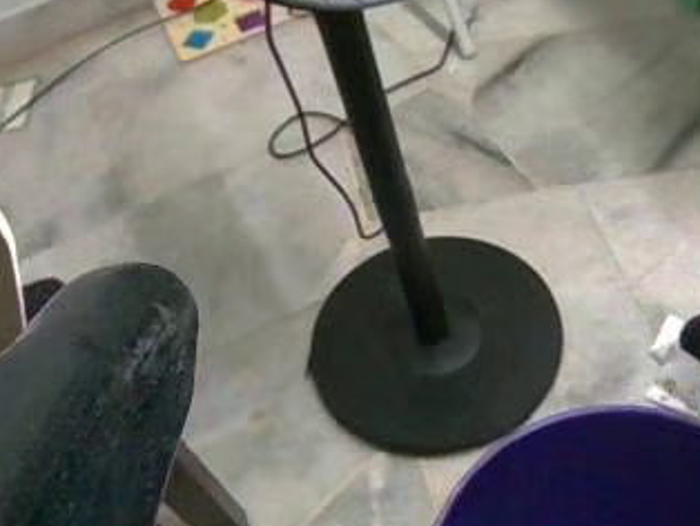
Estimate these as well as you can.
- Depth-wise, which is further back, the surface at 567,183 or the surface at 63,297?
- the surface at 567,183
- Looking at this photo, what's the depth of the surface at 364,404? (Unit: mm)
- approx. 995 millimeters
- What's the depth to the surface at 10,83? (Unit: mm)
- approx. 1501 millimeters
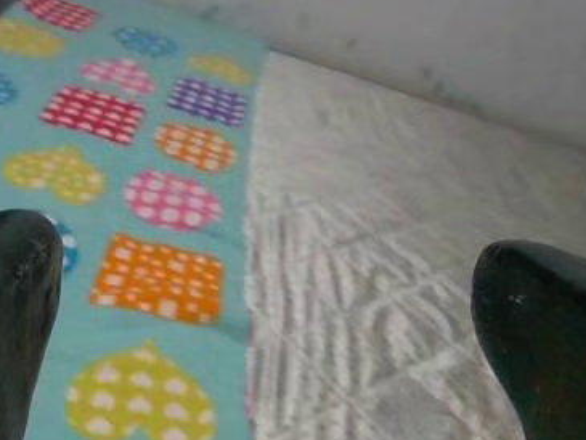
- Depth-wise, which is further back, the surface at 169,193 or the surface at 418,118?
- the surface at 418,118
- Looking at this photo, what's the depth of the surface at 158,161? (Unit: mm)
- approx. 869 millimeters
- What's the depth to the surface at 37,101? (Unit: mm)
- approx. 883 millimeters
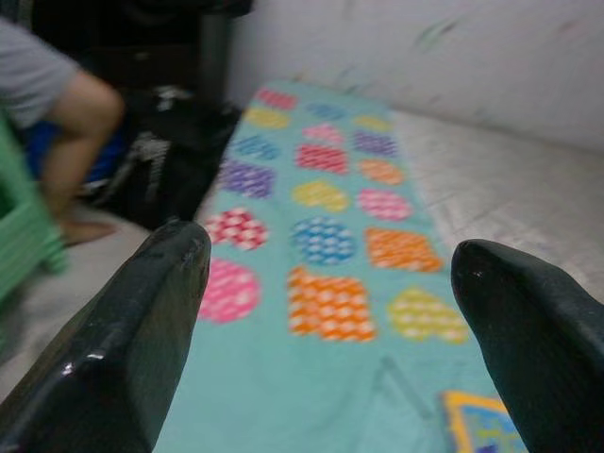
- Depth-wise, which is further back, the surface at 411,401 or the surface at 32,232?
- the surface at 32,232
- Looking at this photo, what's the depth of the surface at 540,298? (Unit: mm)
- approx. 69 millimeters
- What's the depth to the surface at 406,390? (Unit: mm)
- approx. 485 millimeters
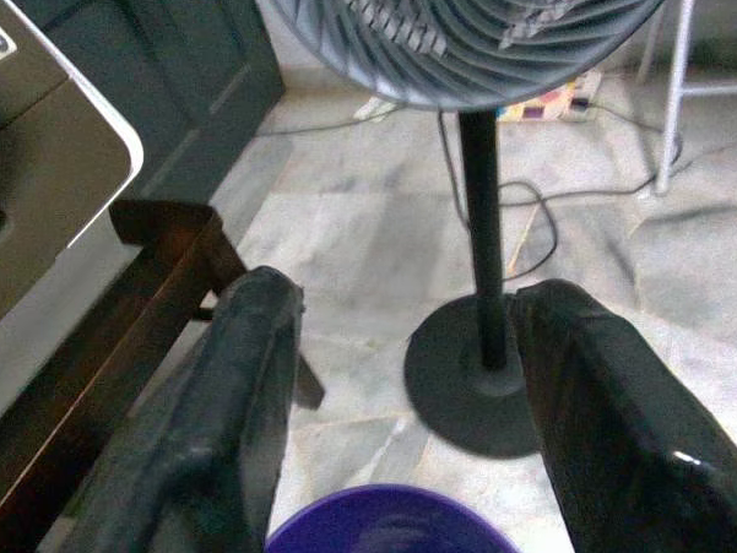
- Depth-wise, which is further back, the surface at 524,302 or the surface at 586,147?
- the surface at 586,147
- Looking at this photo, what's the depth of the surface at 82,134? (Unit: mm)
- approx. 377 millimeters
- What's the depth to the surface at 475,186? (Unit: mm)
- approx. 526 millimeters
